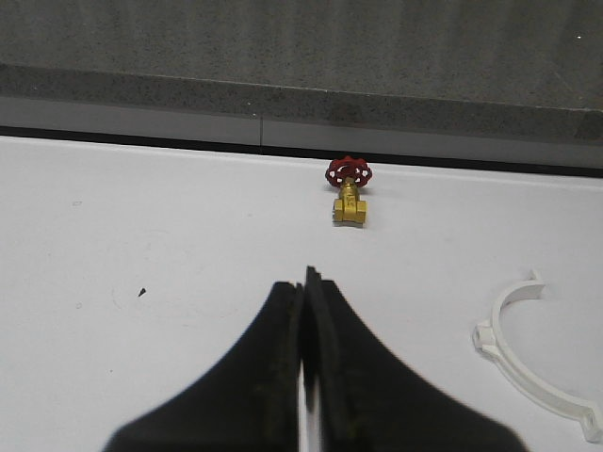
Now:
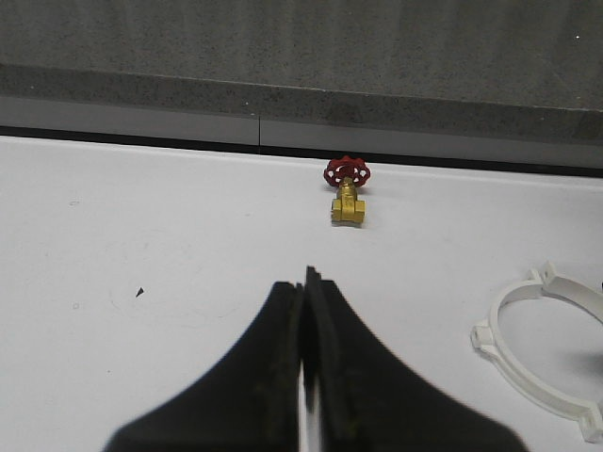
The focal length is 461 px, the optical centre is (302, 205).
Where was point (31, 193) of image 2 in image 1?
[34, 193]
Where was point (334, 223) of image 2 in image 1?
[335, 223]
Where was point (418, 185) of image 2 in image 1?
[420, 185]
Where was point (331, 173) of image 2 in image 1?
[332, 173]
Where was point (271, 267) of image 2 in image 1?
[272, 267]
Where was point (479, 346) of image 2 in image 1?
[480, 346]
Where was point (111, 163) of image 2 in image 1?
[113, 163]
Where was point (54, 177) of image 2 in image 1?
[56, 177]
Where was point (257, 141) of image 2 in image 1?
[259, 141]
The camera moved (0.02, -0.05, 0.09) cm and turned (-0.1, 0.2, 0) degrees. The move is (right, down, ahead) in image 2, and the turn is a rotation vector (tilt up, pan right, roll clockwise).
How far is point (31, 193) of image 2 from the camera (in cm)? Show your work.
Same point in image 1: (34, 193)
Lens distortion: small
With the camera's turn undone = (34, 193) rotated by (0.1, -0.2, 0) degrees = (32, 192)
Shift in x = 32 - 31 = 1 px, too small to triangulate
Depth ≈ 50.0 cm
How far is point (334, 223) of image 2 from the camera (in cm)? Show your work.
Same point in image 1: (335, 223)
Lens distortion: small
With the camera's turn undone = (335, 223) rotated by (0.1, -0.2, 0) degrees = (333, 222)
Shift in x = 333 - 334 = -1 px, too small to triangulate
Depth ≈ 49.4 cm
